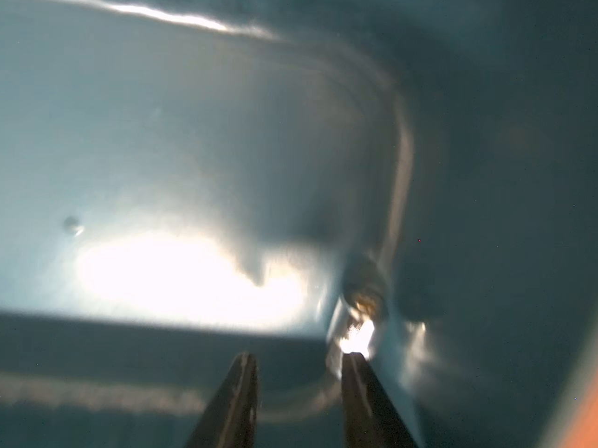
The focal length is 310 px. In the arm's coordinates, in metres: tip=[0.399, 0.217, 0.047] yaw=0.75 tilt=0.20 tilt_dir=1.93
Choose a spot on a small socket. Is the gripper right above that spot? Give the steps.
Small socket: at (361, 297)
Where the gripper would land: (302, 315)
Error right in the picture ≈ 0.022 m
Error up in the picture ≈ 0.009 m
Picture right, in the arm's axes = (cos(yaw), sin(yaw)) = (cos(0.75), sin(0.75)) = (0.732, 0.682)
Picture up, in the arm's axes = (-sin(yaw), cos(yaw)) = (-0.682, 0.732)
Move = error right × picture right + error up × picture up = 0.022 × (0.732, 0.682) + 0.009 × (-0.682, 0.732) = (0.010, 0.022) m
New position = tip + move = (0.399, 0.217) + (0.010, 0.022) = (0.409, 0.239) m
Distance to move = √(0.010² + 0.022²) = 0.024 m
Lined up (within 0.02 m)? 0.024 ≥ 0.02, so no
